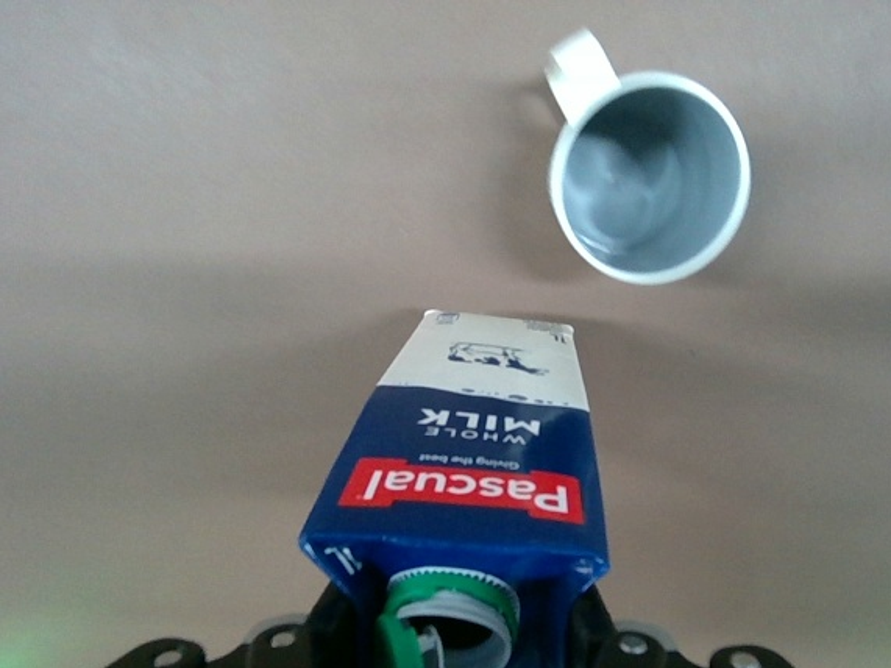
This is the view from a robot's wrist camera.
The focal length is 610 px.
Prompt: Planning a pinch grasp: is the mug narrower than the 0.06 m finger gap?
A) Yes
B) No
Response: B

Prompt: Give the depth of the carton relative to the camera.
A) 0.030 m
B) 0.084 m
C) 0.050 m
D) 0.140 m
Response: D

Prompt: Camera-to-mug range?
A) 0.180 m
B) 0.334 m
C) 1.149 m
D) 0.620 m
Response: B

